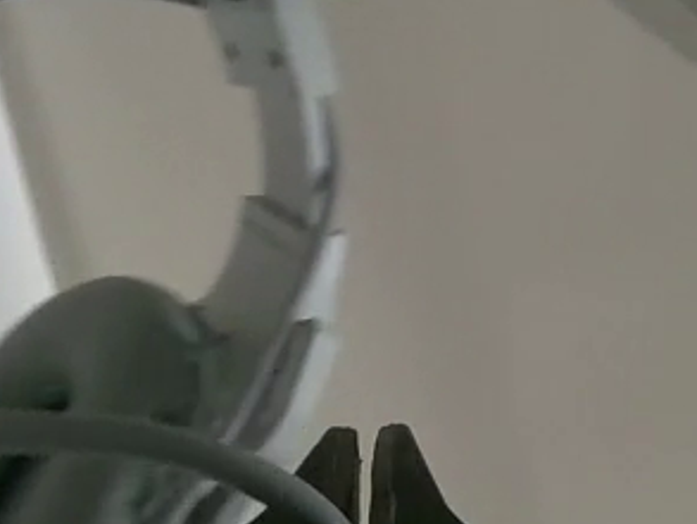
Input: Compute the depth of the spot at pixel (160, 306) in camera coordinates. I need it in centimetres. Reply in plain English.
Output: Around 21.1 cm.
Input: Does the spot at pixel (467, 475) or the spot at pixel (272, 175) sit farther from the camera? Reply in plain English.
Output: The more distant is the spot at pixel (467, 475).
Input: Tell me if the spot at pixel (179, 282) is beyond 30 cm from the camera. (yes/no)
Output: Yes.
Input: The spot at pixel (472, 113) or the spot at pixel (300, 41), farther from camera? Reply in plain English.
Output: The spot at pixel (472, 113) sits farther back.
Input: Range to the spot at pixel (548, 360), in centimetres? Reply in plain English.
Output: 53.9 cm or so.
